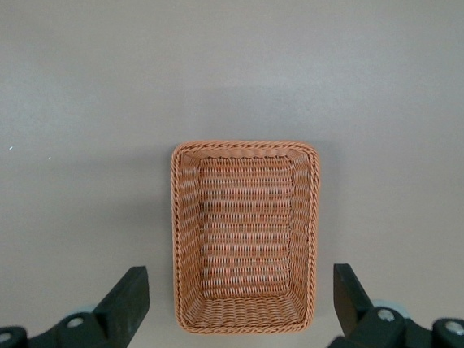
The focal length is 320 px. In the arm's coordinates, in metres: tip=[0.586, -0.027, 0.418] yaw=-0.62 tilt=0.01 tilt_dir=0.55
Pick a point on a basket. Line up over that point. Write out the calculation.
Basket: at (245, 195)
Where the gripper would land: (252, 166)
Gap right in the image ≈ -0.015 m
Gap up in the image ≈ -0.053 m
Image right, in the arm's axes = (cos(yaw), sin(yaw)) = (cos(-0.62), sin(-0.62)) = (0.814, -0.581)
Image up, in the arm's axes = (-sin(yaw), cos(yaw)) = (0.581, 0.814)
Move = gap right × image right + gap up × image up = -0.015 × (0.814, -0.581) + (-0.053) × (0.581, 0.814) = (-0.043, -0.034) m
New position = tip + move = (0.586, -0.027) + (-0.043, -0.034) = (0.543, -0.061) m
Distance to move = √((-0.043)² + (-0.034)²) = 0.055 m
Lined up to begin with (within 0.02 m)? 0.055 ≥ 0.02, so no
